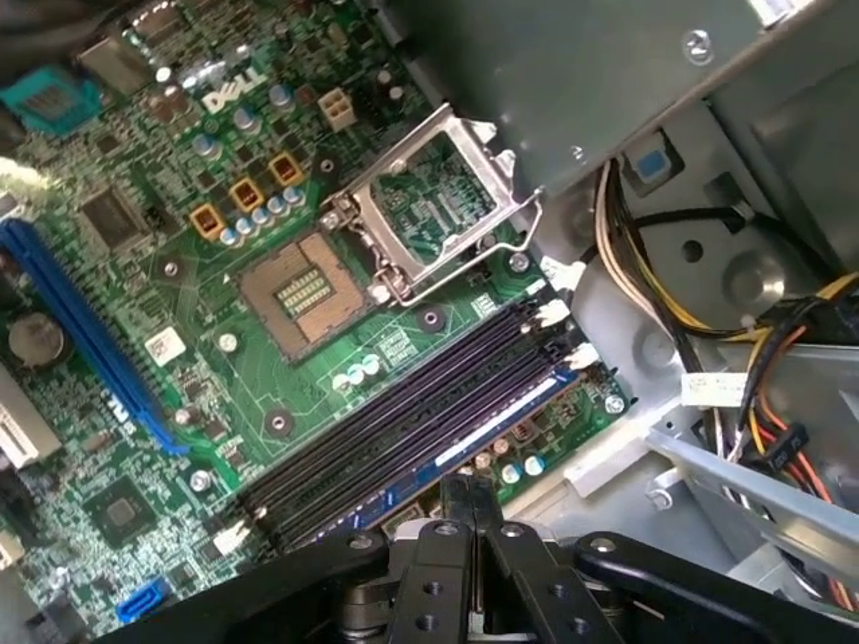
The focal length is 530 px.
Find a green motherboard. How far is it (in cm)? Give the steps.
Position in the image: (177, 201)
Edges: (32, 132), (321, 433)
Size in the image = sqrt((321 - 32)^2 + (433 - 132)^2) = 417 px
Real size: about 16.6 cm
Distance = focal length * real size / size in the image = 530 * 16.6 / 417 = 21.1 cm
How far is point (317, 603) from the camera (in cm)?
9.4
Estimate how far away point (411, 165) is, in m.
0.217
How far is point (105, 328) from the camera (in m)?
0.209
